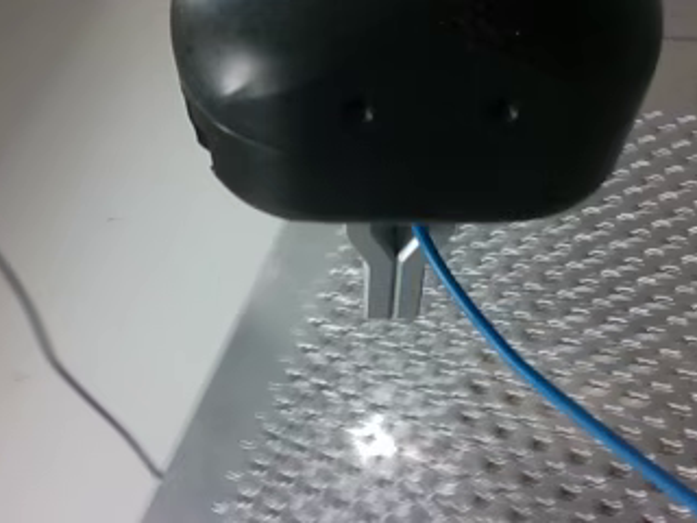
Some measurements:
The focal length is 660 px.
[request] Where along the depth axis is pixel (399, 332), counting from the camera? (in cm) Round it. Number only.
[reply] 42
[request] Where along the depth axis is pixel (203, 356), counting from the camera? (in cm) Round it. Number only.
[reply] 45
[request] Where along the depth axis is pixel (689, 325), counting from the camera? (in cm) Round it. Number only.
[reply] 37
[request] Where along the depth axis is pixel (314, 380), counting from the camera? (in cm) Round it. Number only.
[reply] 42
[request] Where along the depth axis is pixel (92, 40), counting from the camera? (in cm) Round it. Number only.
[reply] 67
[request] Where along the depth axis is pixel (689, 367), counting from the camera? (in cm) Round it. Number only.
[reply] 36
